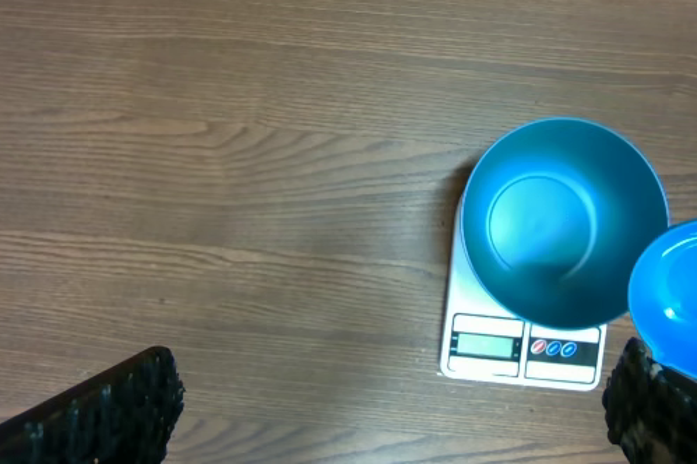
Operator: gripper moves left: farther from the blue bowl seen at (x=563, y=211)? Write 1 for yes and 0 for no.
Robot: 1
Operator: To keep away from the white scale seen at (x=502, y=350), should the gripper head left or head right?
Robot: left
Operator: Determine whether the blue bowl seen at (x=563, y=211) is down or up from the white scale seen at (x=502, y=350) in the image.
Robot: up
Operator: moving the gripper 18 cm forward: do the fingertips end up past the blue bowl seen at (x=563, y=211)? Write 1 for yes and 0 for no.
Robot: 0
Operator: Would the fingertips overshoot the white scale seen at (x=502, y=350) if the gripper advanced 10 cm? Write 1 for yes and 0 for no.
Robot: 0
